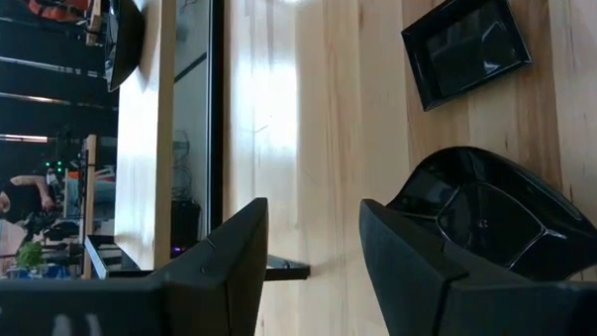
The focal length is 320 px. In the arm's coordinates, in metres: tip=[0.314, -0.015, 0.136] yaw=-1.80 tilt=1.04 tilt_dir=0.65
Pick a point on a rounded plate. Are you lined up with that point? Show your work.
Rounded plate: pixel (485, 215)
Going straight down, the gripper lands at: (488, 224)
Offset right in the picture ≈ 0.000 m
Offset up in the picture ≈ 0.005 m
Picture right, in the arm's axes = (cos(yaw), sin(yaw)) = (cos(-1.80), sin(-1.80)) = (-0.227, -0.974)
Picture up, in the arm's axes = (-sin(yaw), cos(yaw)) = (0.974, -0.227)
Move = offset right × picture right + offset up × picture up = 0.000 × (-0.227, -0.974) + 0.005 × (0.974, -0.227) = (0.005, -0.001) m
Goal = tip + move = (0.314, -0.015) + (0.005, -0.001) = (0.319, -0.016) m
Length of the move = √(0.005² + (-0.001)²) = 0.005 m
Lined up (within 0.02 m)? 0.005 < 0.02, so yes
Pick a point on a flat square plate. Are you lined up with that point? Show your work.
Flat square plate: pixel (459, 40)
Going straight down, the gripper lands at: (488, 224)
Offset right in the picture ≈ 0.006 m, ignoring height (the point only appears left of the landing spot because of the viewpoint)
Offset up in the picture ≈ 0.115 m
Picture right, in the arm's axes = (cos(yaw), sin(yaw)) = (cos(-1.80), sin(-1.80)) = (-0.227, -0.974)
Picture up, in the arm's axes = (-sin(yaw), cos(yaw)) = (0.974, -0.227)
Move = offset right × picture right + offset up × picture up = 0.006 × (-0.227, -0.974) + 0.115 × (0.974, -0.227) = (0.111, -0.032) m
Goal = tip + move = (0.314, -0.015) + (0.111, -0.032) = (0.425, -0.047) m
Length of the move = √(0.111² + (-0.032)²) = 0.116 m
Lined up (within 0.02 m)? 0.116 ≥ 0.02, so no
